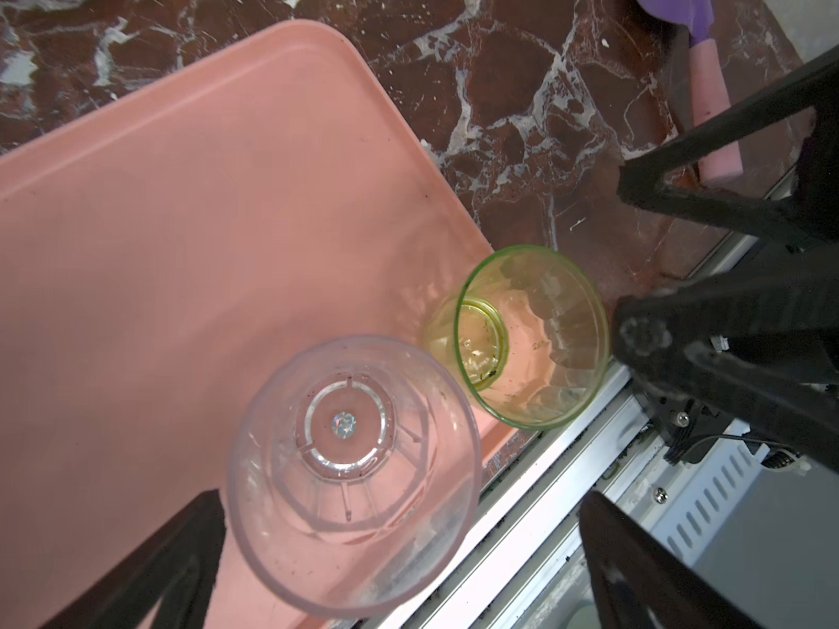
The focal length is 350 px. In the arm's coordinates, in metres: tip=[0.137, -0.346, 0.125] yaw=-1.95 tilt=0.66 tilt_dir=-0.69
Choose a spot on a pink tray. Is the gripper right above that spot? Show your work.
Pink tray: pixel (240, 219)
Spot straight below the gripper: (354, 441)
Gap right in the picture ≈ -0.068 m
Gap up in the picture ≈ 0.118 m
Picture right, in the arm's axes = (cos(yaw), sin(yaw)) = (cos(-1.95), sin(-1.95)) = (-0.370, -0.929)
Picture up, in the arm's axes = (-sin(yaw), cos(yaw)) = (0.929, -0.370)
Move = gap right × picture right + gap up × picture up = -0.068 × (-0.370, -0.929) + 0.118 × (0.929, -0.370) = (0.135, 0.020) m
Goal = tip + move = (0.137, -0.346) + (0.135, 0.020) = (0.272, -0.326) m
Distance to move = √(0.135² + 0.020²) = 0.136 m
Lined up (within 0.02 m)? 0.136 ≥ 0.02, so no
